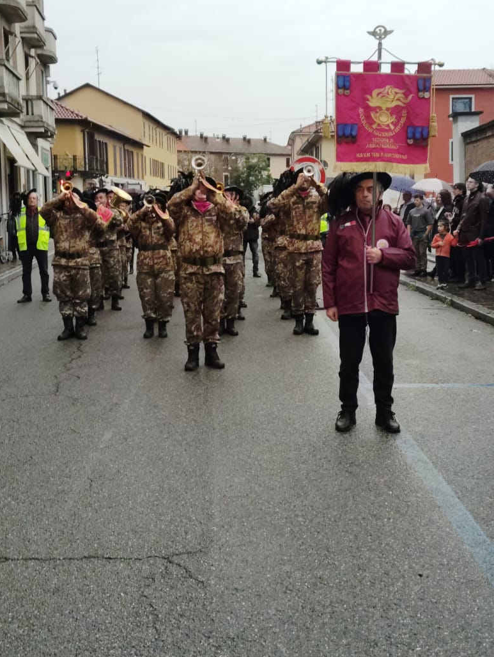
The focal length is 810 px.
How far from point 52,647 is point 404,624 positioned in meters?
1.33

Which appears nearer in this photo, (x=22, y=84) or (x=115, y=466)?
(x=115, y=466)

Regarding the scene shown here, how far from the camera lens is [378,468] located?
5.05 metres

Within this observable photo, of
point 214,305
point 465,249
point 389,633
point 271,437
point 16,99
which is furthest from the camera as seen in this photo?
point 16,99

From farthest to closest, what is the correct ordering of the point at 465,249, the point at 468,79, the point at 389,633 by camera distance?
1. the point at 468,79
2. the point at 465,249
3. the point at 389,633

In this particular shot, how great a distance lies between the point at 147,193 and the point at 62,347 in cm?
259

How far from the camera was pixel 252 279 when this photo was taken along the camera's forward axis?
1819cm

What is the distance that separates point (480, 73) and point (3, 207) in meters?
38.3

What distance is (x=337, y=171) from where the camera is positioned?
5.71 meters

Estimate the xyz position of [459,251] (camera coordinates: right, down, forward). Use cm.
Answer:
(408, -149, 1549)

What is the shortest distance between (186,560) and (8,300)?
11133mm

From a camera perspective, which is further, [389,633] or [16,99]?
[16,99]

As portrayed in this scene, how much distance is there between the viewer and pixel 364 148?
5791 mm

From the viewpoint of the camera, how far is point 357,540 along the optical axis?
3975 mm

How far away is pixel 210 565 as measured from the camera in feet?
12.3

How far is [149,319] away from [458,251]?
752cm

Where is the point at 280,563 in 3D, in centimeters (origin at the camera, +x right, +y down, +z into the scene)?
(15, 105, 374)

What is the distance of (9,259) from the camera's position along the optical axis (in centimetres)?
2312

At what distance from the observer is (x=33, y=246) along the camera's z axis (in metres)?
13.1

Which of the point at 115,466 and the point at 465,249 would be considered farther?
the point at 465,249

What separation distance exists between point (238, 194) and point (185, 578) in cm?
904

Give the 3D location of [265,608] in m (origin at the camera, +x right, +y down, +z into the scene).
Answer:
(0.08, 1.12, 3.35)

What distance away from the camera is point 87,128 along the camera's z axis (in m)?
57.6
